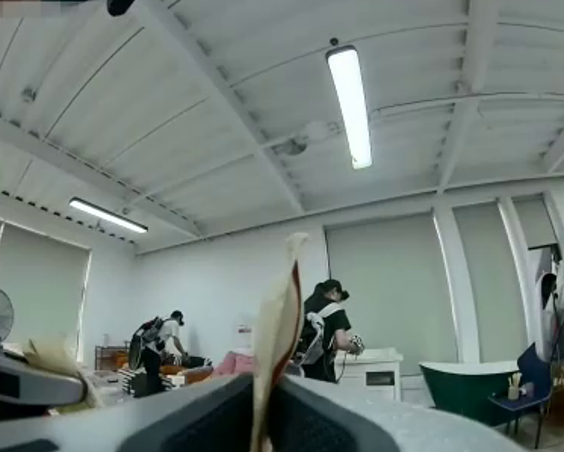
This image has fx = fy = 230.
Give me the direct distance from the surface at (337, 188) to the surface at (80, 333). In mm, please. About 5158 mm.
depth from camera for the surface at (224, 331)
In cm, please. About 322.5 cm.
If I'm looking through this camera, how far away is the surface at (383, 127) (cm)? About 217.1 cm.
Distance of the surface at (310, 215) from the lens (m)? About 3.543 m.
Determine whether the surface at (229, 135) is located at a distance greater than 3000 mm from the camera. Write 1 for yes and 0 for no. 0
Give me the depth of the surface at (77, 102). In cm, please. About 147.4 cm.
